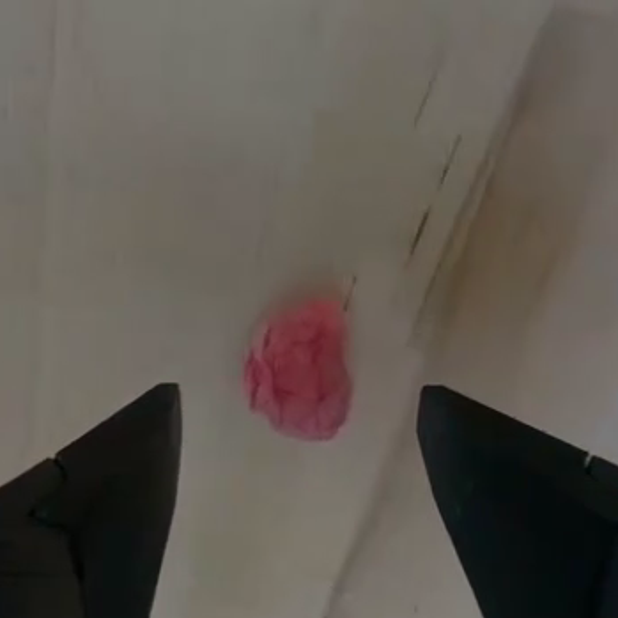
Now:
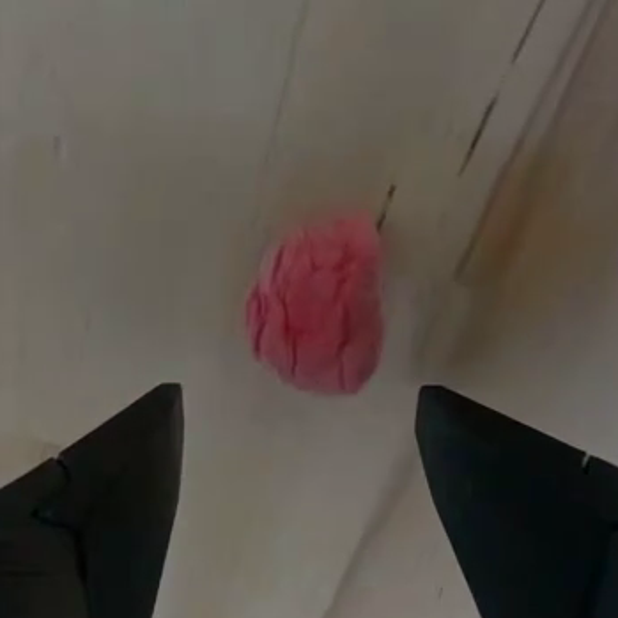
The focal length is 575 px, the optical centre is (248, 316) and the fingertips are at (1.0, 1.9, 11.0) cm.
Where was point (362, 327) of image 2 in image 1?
[334, 386]
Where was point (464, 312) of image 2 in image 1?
[417, 368]
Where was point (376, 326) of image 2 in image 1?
[345, 385]
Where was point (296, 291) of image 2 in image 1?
[282, 360]
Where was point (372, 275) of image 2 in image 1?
[340, 347]
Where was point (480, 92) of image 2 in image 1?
[416, 208]
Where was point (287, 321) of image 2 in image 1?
[276, 384]
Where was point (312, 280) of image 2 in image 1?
[294, 352]
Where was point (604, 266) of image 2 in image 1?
[522, 335]
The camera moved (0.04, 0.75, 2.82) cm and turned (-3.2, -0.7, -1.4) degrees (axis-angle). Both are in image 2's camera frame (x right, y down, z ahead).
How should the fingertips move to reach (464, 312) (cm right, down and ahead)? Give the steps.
In image 1: (417, 368)
Lens distortion: small
With the camera's turn undone = (417, 368) rotated by (3.2, 0.7, 1.4) degrees = (423, 340)
Parallax in x = 423 − 464 = -41 px
Pixels from centre = 423 − 248 = 175 px
Depth = (focal length × move right − pixels from centre × move ahead) / parallax = (575 × 0.04 − 175 × 2.82) / (-41) = (23 − 493.5) / (-41) = -470.5 / (-41) = 11.5 cm
Right of the camera = (x − centre x) × depth / focal length = (464 − 248) × 11.5 / 575 = 4.3 cm
Down from the camera = (y − centre y) × depth / focal length = (312 − 316) × 11.5 / 575 = -0.1 cm
From the fingertips = (right, down, depth) − fingertips = (4.3, -0.1, 11.5) − (1.0, 1.9, 11.0) = (3.3, -2.0, 0.5) cm
Between the fingers? maybe
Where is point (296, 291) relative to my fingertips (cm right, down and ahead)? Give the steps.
In image 1: (282, 360)
Lens distortion: small
With the camera's turn undone = (282, 360) rotated by (3.2, 0.7, 1.4) degrees = (288, 329)
Parallax in y = 329 − 291 = 38 px
Pixels from centre = 329 − 316 = 13 px
Depth = (focal length × move down − pixels from centre × move ahead) / parallax = (575 × 0.75 − 13 × 2.82) / 38 = (431.25 − 36.66) / 38 = 394.59 / 38 = 10.4 cm
Right of the camera = (x − centre x) × depth / focal length = (296 − 248) × 10.4 / 575 = 0.9 cm
Down from the camera = (y − centre y) × depth / focal length = (291 − 316) × 10.4 / 575 = -0.5 cm
From the fingertips = (right, down, depth) − fingertips = (0.9, -0.5, 10.4) − (1.0, 1.9, 11.0) = (-0.1, -2.4, -0.6) cm
Between the fingers? no
